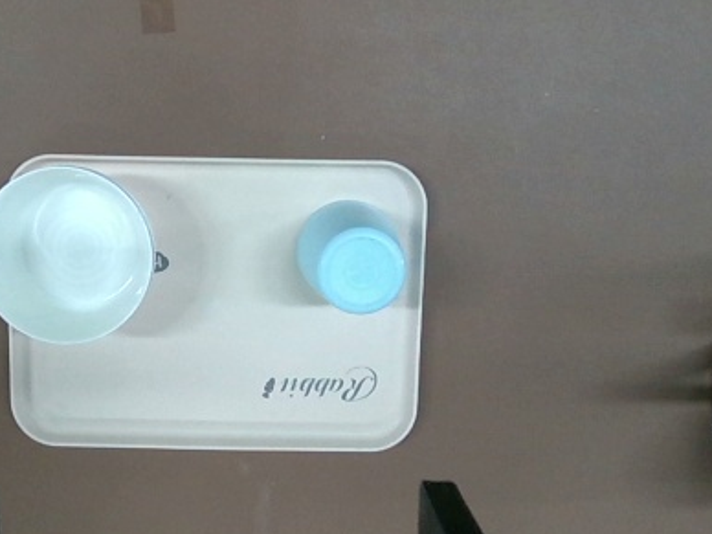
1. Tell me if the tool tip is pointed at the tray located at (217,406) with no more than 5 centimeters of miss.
no
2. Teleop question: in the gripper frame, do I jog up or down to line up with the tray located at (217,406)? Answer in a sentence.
Go down.
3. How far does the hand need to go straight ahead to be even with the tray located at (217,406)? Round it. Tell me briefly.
Close to 37 centimeters.
